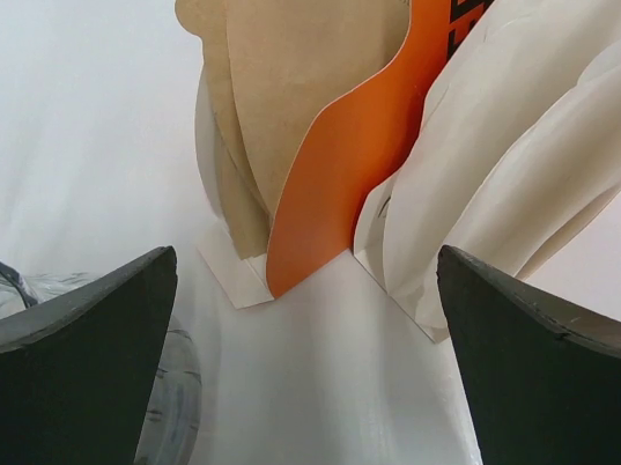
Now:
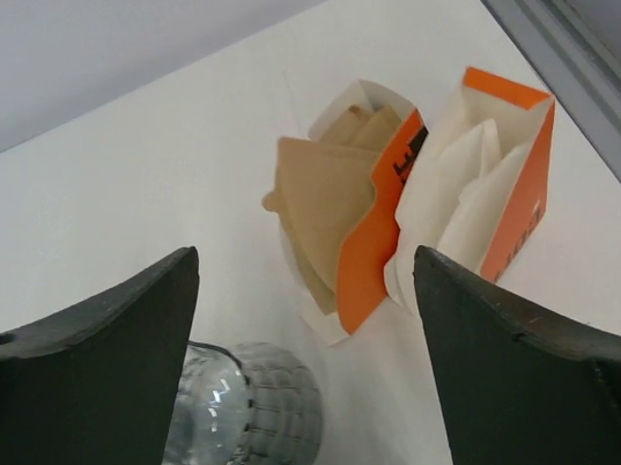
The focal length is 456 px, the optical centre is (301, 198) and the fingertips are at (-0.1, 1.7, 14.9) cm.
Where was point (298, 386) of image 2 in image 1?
[166, 367]
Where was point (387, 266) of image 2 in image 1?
[374, 194]
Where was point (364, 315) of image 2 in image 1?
[305, 272]
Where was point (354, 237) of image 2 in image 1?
[339, 113]
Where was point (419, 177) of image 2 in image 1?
[495, 24]
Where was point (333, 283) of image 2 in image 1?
[273, 197]
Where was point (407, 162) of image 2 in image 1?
out of view
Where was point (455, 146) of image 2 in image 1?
out of view
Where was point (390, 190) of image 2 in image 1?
[429, 41]
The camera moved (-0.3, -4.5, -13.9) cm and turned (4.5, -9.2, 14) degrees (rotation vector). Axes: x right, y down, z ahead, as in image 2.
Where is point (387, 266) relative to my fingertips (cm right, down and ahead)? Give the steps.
In image 1: (374, 194)
Lens distortion: small
Without the rotation = (374, 194) rotated by (-4.5, 9.2, -14) degrees = (452, 203)
Shift in x = 452 - 387 = 65 px
Pixels from centre = 452 - 301 = 151 px
Depth = (focal length * move right - pixels from centre * move ahead) / shift = (456 * (-0.3) - 151 * (-13.9)) / 65 = (-136.8 - (-2098.9)) / 65 = 1962.1 / 65 = 30.2 cm
Right of the camera = (x - centre x) * depth / focal length = (387 - 301) * 30.2 / 456 = 5.7 cm
Down from the camera = (y - centre y) * depth / focal length = (266 - 198) * 30.2 / 456 = 4.5 cm
From the fingertips = (right, down, depth) - fingertips = (5.7, 4.5, 30.2) - (-0.1, 1.7, 14.9) = (5.8, 2.8, 15.3) cm
Is that point where the fingertips would close? no
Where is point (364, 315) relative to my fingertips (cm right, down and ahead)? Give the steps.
In image 1: (305, 272)
Lens distortion: small
Without the rotation = (305, 272) rotated by (-4.5, 9.2, -14) degrees = (402, 298)
Shift in x = 402 - 364 = 38 px
Pixels from centre = 402 - 301 = 101 px
Depth = (focal length * move right - pixels from centre * move ahead) / shift = (456 * (-0.3) - 101 * (-13.9)) / 38 = (-136.8 - (-1403.9)) / 38 = 1267.1 / 38 = 33.3 cm
Right of the camera = (x - centre x) * depth / focal length = (364 - 301) * 33.3 / 456 = 4.6 cm
Down from the camera = (y - centre y) * depth / focal length = (315 - 198) * 33.3 / 456 = 8.5 cm
From the fingertips = (right, down, depth) - fingertips = (4.6, 8.5, 33.3) - (-0.1, 1.7, 14.9) = (4.7, 6.8, 18.4) cm
Is that point where the fingertips would close? no
